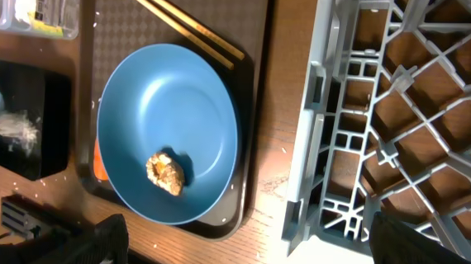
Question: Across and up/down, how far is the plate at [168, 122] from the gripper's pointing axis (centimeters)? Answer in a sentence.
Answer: It's 11 cm left and 6 cm down in the gripper's frame.

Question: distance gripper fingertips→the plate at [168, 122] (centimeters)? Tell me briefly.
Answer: The plate at [168, 122] lies roughly 28 cm from the fingertips.

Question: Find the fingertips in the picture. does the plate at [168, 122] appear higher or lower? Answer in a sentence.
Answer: In the picture, the plate at [168, 122] appears higher than the fingertips.

